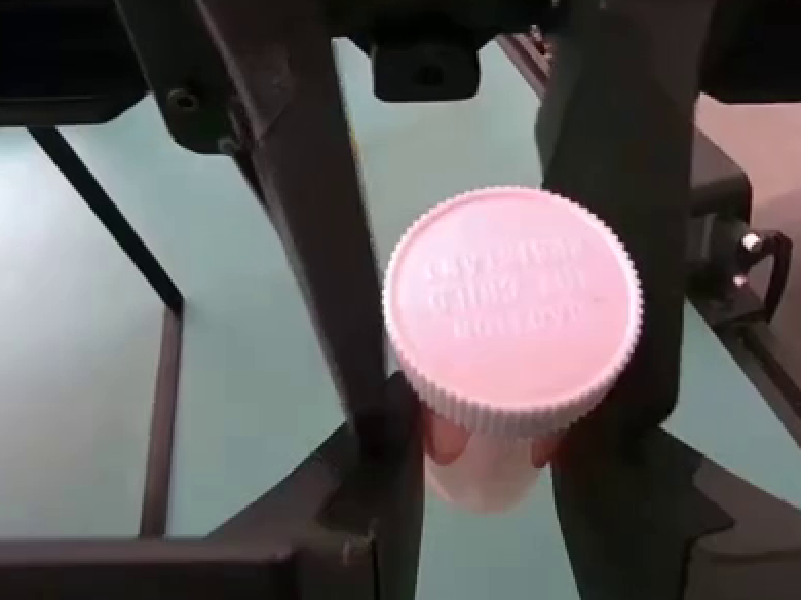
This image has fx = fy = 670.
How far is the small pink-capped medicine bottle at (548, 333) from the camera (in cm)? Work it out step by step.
True size ≈ 2.4 cm
Endpoints: (405, 372), (641, 308)
Apparent size = √((641 − 405)² + (372 − 308)²) = 245 px
Depth = focal length × true size ÷ apparent size = 670 × 2.4 ÷ 245 = 6.6 cm
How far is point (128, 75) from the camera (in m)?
0.115
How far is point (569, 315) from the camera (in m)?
0.066
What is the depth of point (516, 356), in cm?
6.4
